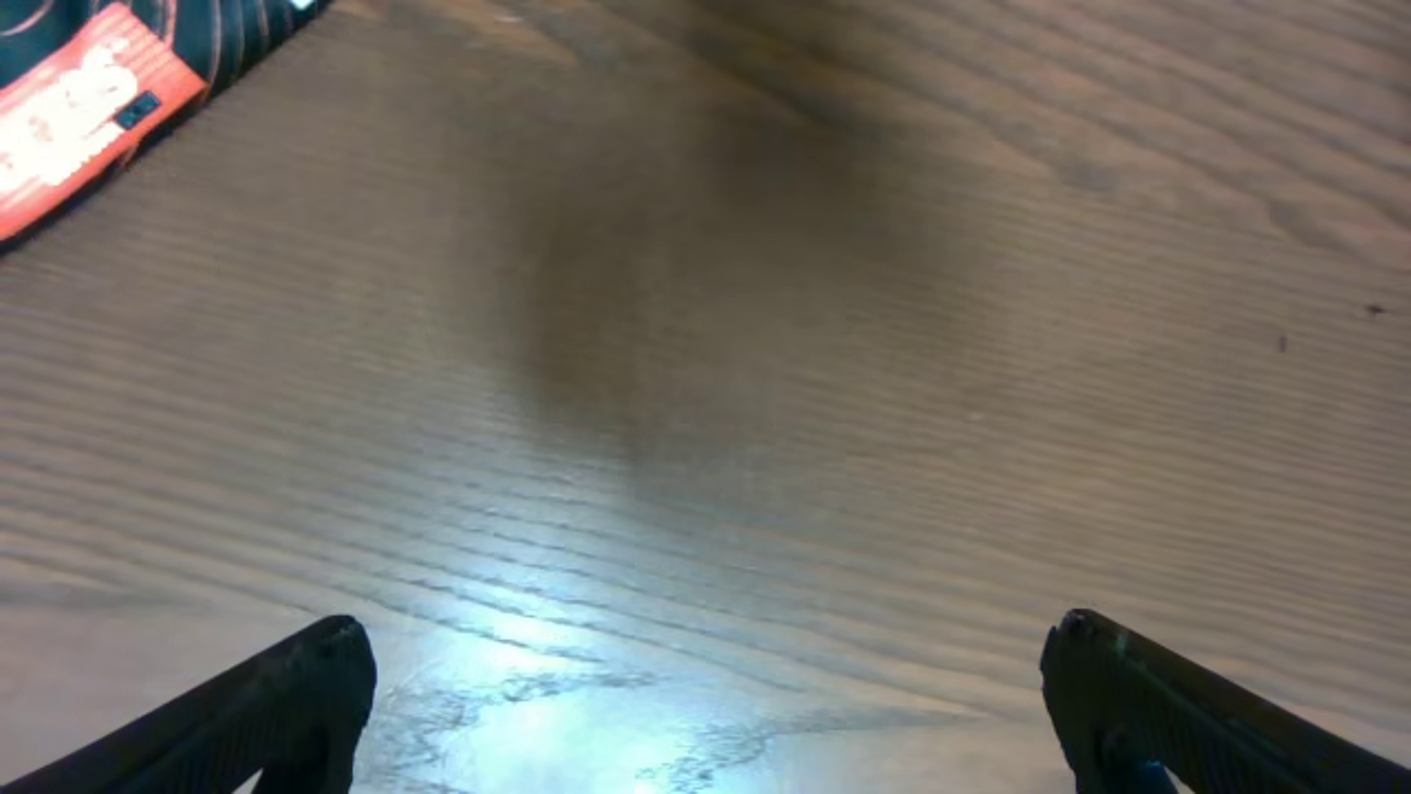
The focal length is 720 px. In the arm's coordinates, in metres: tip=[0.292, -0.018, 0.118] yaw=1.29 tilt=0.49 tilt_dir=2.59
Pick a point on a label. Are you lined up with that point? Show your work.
Label: at (115, 65)
Going straight down, the gripper lands at: (649, 512)
Error right in the image ≈ -0.145 m
Error up in the image ≈ 0.124 m
Image right, in the arm's axes = (cos(yaw), sin(yaw)) = (cos(1.29), sin(1.29)) = (0.277, 0.961)
Image up, in the arm's axes = (-sin(yaw), cos(yaw)) = (-0.961, 0.277)
Move = error right · image right + error up · image up = -0.145 · (0.277, 0.961) + 0.124 · (-0.961, 0.277) = (-0.159, -0.105) m
Goal = tip + move = (0.292, -0.018) + (-0.159, -0.105) = (0.133, -0.123) m
Distance to move = √((-0.159)² + (-0.105)²) = 0.191 m
Lined up (within 0.02 m)? 0.191 ≥ 0.02, so no
